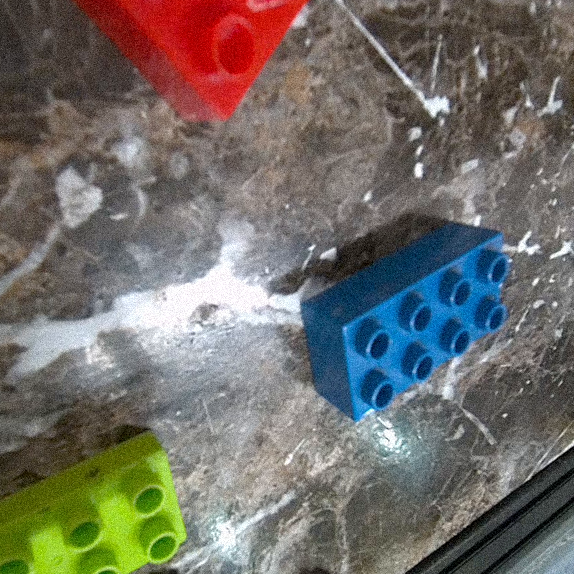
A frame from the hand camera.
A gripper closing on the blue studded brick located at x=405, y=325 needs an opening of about 4 centimeters.
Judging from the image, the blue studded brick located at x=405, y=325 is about 7 centimeters long.
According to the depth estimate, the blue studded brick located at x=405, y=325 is 13 centimeters from the camera.
